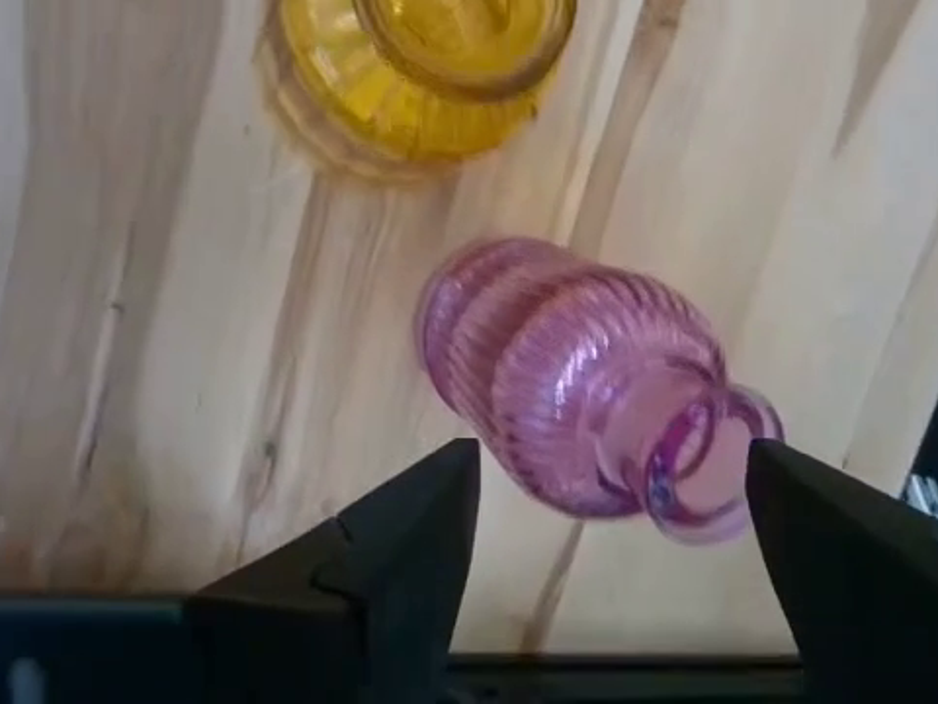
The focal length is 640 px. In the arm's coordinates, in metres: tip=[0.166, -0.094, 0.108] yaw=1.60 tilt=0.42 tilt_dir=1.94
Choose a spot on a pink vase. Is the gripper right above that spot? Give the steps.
Pink vase: at (591, 399)
Where the gripper would land: (575, 431)
Error right in the picture ≈ 0.003 m
Error up in the picture ≈ 0.006 m
Picture right, in the arm's axes = (cos(yaw), sin(yaw)) = (cos(1.60), sin(1.60)) = (-0.029, 1.000)
Picture up, in the arm's axes = (-sin(yaw), cos(yaw)) = (-1.000, -0.029)
Move = error right * picture right + error up * picture up = 0.003 * (-0.029, 1.000) + 0.006 * (-1.000, -0.029) = (-0.006, 0.003) m
Target = tip + move = (0.166, -0.094) + (-0.006, 0.003) = (0.160, -0.091) m
Length of the move = sqrt((-0.006)^2 + 0.003^2) = 0.007 m
Lined up (within 0.02 m)? 0.007 < 0.02, so yes
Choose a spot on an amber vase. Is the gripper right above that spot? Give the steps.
Amber vase: at (421, 71)
Where the gripper would land: (575, 431)
Error right in the picture ≈ -0.030 m
Error up in the picture ≈ 0.064 m
Picture right, in the arm's axes = (cos(yaw), sin(yaw)) = (cos(1.60), sin(1.60)) = (-0.029, 1.000)
Picture up, in the arm's axes = (-sin(yaw), cos(yaw)) = (-1.000, -0.029)
Move = error right * picture right + error up * picture up = -0.030 * (-0.029, 1.000) + 0.064 * (-1.000, -0.029) = (-0.063, -0.032) m
Target = tip + move = (0.166, -0.094) + (-0.063, -0.032) = (0.103, -0.126) m
Length of the move = sqrt((-0.063)^2 + (-0.032)^2) = 0.071 m
Lined up (within 0.02 m)? 0.071 >= 0.02, so no
